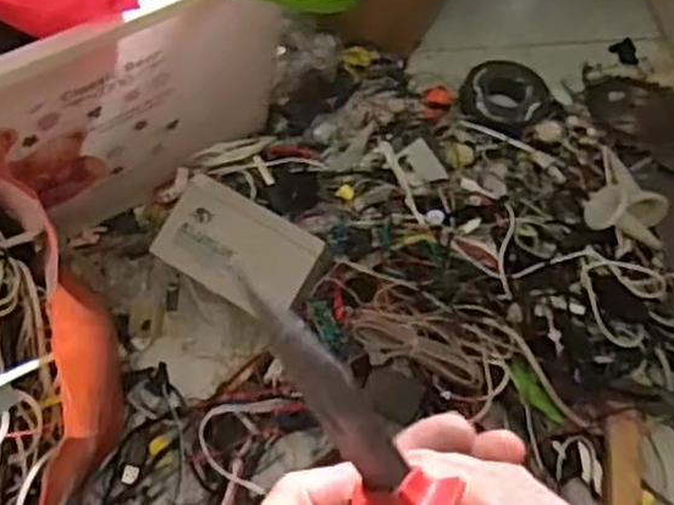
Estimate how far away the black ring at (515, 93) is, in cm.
97.1
